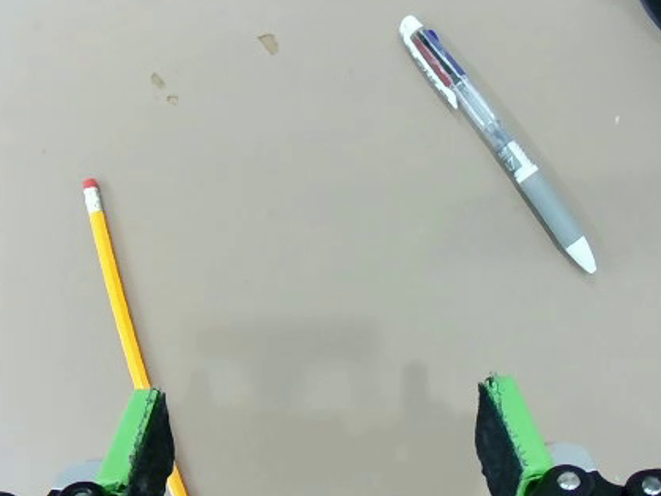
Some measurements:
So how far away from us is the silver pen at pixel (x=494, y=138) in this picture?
about 9.6 in
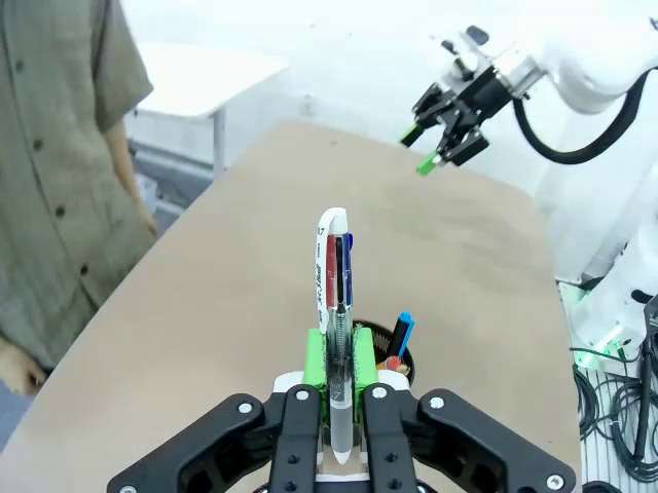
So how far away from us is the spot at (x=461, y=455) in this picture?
about 3.4 in
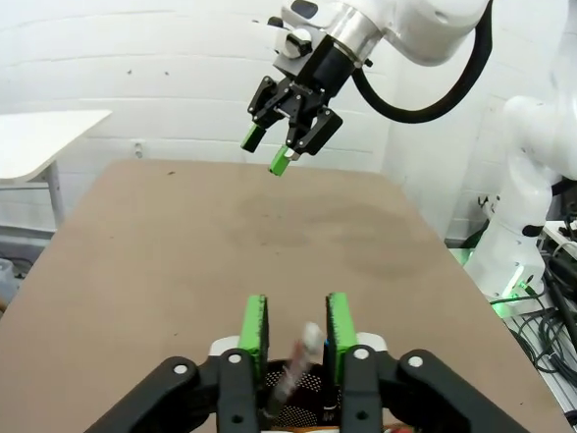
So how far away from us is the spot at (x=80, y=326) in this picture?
about 11.9 in
